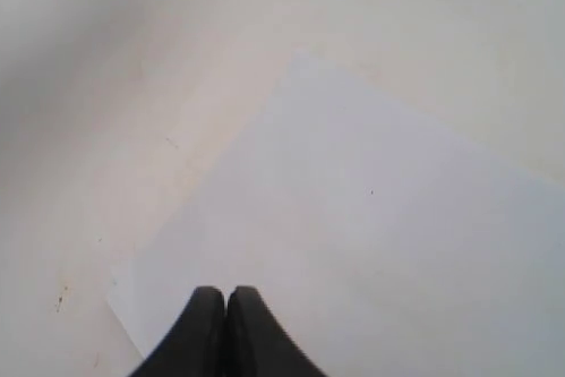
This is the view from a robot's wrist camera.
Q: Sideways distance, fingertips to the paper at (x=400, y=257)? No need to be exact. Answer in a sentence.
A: Compared with the fingertips, the paper at (x=400, y=257) sits off to the side by 10 cm to the right.
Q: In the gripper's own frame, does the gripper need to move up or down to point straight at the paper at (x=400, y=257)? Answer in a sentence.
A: In the gripper's frame, the vertical direction toward the paper at (x=400, y=257) is down.
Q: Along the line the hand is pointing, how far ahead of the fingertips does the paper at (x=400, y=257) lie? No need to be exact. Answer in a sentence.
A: Depth-wise, along the approach, the paper at (x=400, y=257) lies in front of the fingers by 18 cm.
